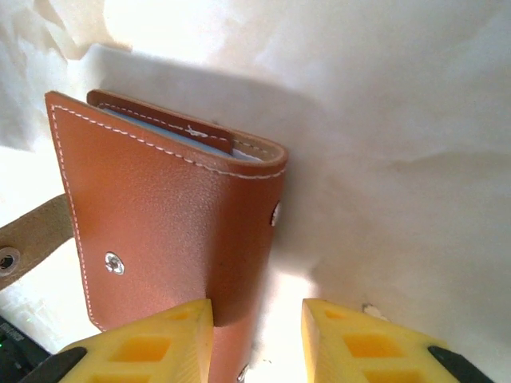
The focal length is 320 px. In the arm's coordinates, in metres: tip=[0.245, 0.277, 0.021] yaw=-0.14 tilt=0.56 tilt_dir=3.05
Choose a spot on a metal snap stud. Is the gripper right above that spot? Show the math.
Metal snap stud: pixel (9, 254)
Going straight down, the gripper lands at: (258, 312)
Error right in the image: about -0.078 m
Error up in the image: about 0.009 m
Image right, in the arm's axes = (cos(yaw), sin(yaw)) = (cos(-0.14), sin(-0.14)) = (0.990, -0.140)
Image up, in the arm's axes = (-sin(yaw), cos(yaw)) = (0.140, 0.990)
Move = error right * image right + error up * image up = -0.078 * (0.990, -0.140) + 0.009 * (0.140, 0.990) = (-0.076, 0.020) m
Goal = tip + move = (0.245, 0.277) + (-0.076, 0.020) = (0.169, 0.297) m
Distance to move = sqrt((-0.076)^2 + 0.020^2) = 0.079 m
Lined up (within 0.02 m)? 0.079 >= 0.02, so no
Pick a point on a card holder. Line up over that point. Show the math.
Card holder: pixel (172, 193)
Going straight down, the gripper lands at: (258, 312)
Error right in the image: about -0.020 m
Error up in the image: about 0.038 m
Image right, in the arm's axes = (cos(yaw), sin(yaw)) = (cos(-0.14), sin(-0.14)) = (0.990, -0.140)
Image up, in the arm's axes = (-sin(yaw), cos(yaw)) = (0.140, 0.990)
Move = error right * image right + error up * image up = -0.020 * (0.990, -0.140) + 0.038 * (0.140, 0.990) = (-0.014, 0.040) m
Goal = tip + move = (0.245, 0.277) + (-0.014, 0.040) = (0.231, 0.317) m
Distance to move = sqrt((-0.014)^2 + 0.040^2) = 0.042 m
Lined up before moving (within 0.02 m)? 0.042 >= 0.02, so no
